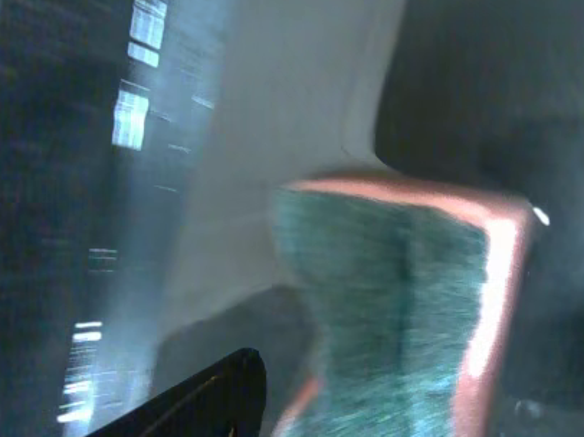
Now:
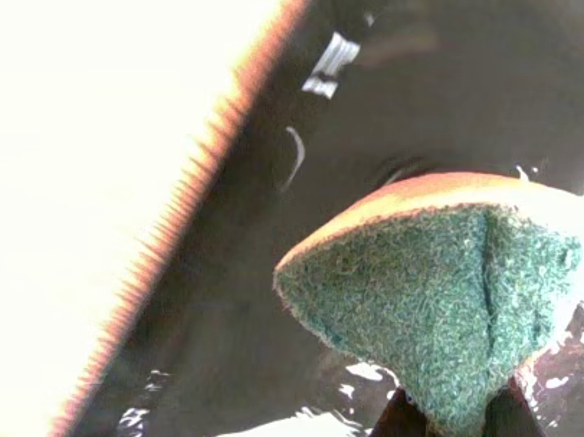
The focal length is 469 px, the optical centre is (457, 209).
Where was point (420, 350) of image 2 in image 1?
moved
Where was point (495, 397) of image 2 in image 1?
on the gripper
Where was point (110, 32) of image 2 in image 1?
out of view
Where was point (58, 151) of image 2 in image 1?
out of view
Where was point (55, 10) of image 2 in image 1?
out of view
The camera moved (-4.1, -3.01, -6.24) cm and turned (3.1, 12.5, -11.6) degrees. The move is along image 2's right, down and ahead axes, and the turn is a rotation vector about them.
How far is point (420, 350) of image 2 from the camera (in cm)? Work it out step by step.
Same point in image 1: it moved, so can't triangulate
Depth by eye: about 7.4 cm
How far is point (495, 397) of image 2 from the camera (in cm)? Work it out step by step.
Same point in image 1: it moves with the camera, so can't triangulate
Depth by eye: about 7.2 cm
